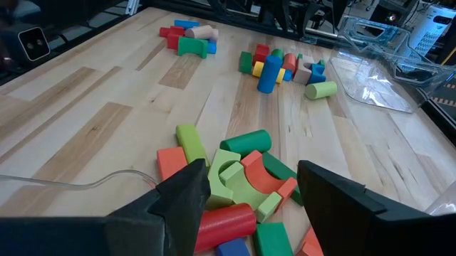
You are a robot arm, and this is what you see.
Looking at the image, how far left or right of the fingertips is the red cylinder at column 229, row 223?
Should be 1.4cm left.

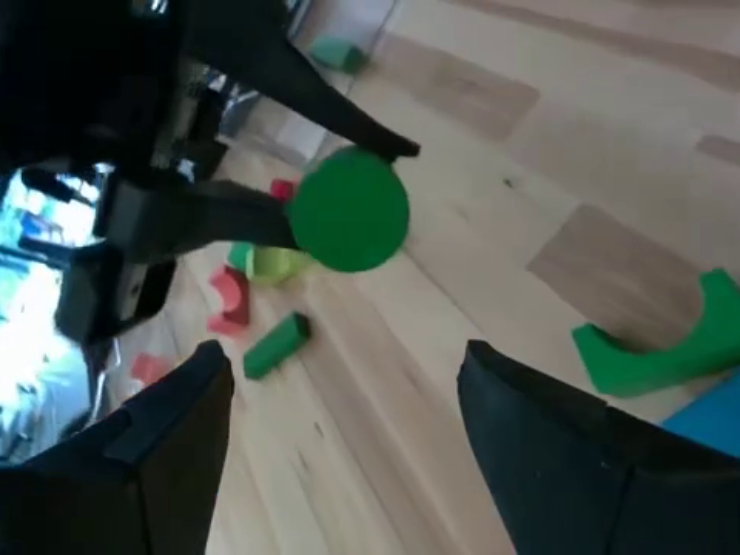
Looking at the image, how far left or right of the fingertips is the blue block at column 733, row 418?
Should be 15.2cm right.

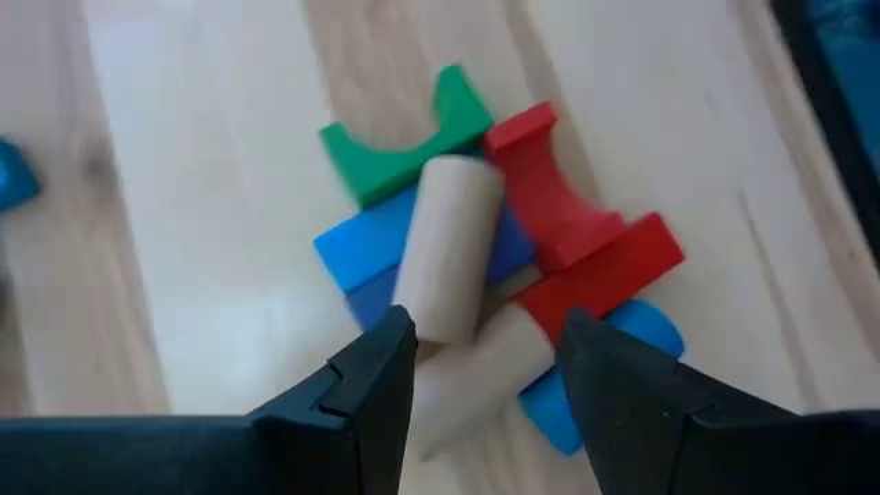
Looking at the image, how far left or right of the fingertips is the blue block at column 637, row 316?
Should be 6.3cm right.

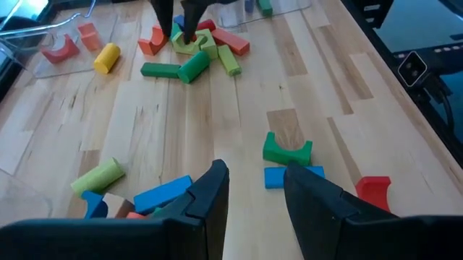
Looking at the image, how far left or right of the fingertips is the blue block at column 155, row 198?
Should be 11.1cm left.

